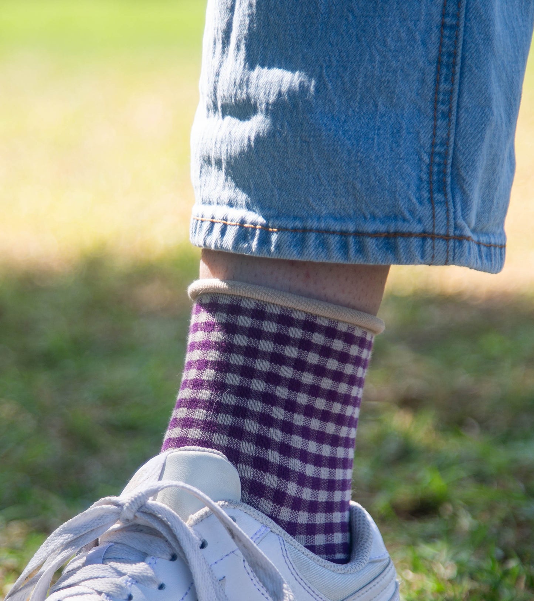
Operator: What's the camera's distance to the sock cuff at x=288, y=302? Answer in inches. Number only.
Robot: 17.8
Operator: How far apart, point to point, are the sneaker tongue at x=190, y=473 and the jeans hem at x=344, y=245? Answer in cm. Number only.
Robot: 11.6
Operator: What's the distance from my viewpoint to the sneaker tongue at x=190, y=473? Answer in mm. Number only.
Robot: 443
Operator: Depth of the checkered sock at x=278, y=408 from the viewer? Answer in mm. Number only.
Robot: 460
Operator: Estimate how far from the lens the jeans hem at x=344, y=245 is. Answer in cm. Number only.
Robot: 43.0
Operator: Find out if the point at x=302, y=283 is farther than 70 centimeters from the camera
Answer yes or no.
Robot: no
